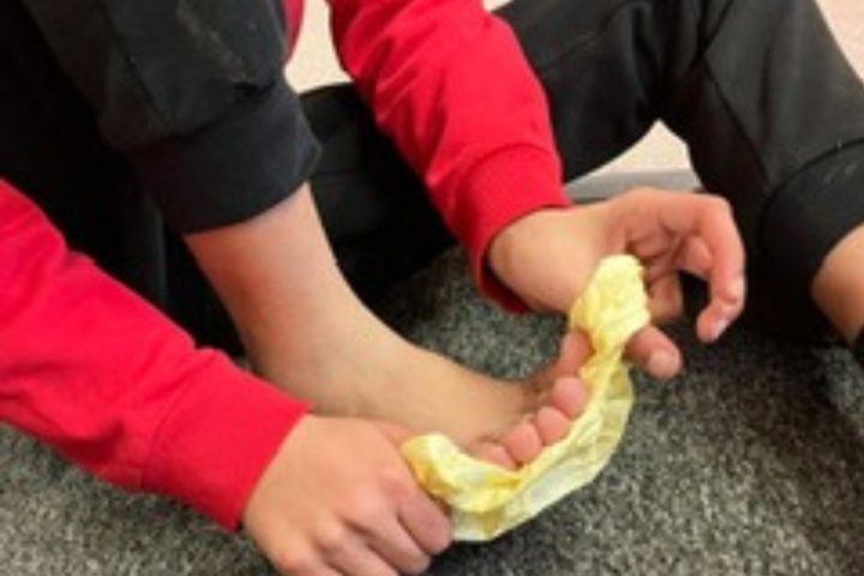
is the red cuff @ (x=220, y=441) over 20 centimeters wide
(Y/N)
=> N
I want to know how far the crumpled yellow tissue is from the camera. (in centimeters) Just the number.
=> 110.7
